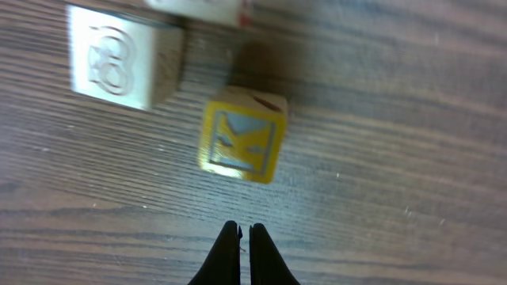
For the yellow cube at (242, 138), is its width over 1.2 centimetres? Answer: Yes
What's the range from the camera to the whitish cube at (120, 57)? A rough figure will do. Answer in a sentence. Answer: The camera is separated from the whitish cube at (120, 57) by 9 centimetres.
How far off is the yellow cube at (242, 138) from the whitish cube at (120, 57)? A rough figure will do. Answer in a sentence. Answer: The distance from the whitish cube at (120, 57) to the yellow cube at (242, 138) is 5 centimetres.
